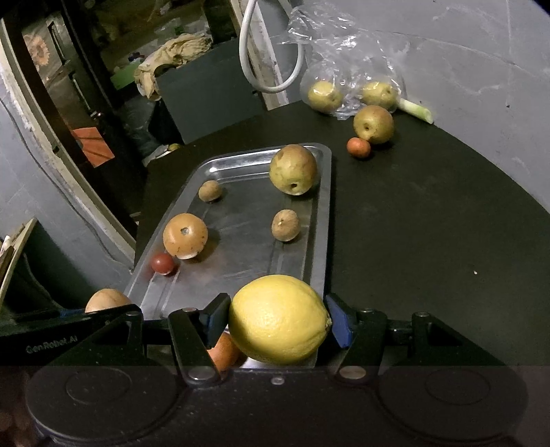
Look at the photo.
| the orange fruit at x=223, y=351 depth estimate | 16.7 centimeters |
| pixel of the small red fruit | x=358, y=147 |
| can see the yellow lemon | 1 |
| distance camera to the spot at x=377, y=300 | 18.6 centimeters |
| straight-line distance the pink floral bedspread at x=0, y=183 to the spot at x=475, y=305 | can't see any pink floral bedspread |
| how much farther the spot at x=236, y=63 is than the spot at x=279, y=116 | 46.0 centimeters |
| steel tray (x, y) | x=241, y=220 |
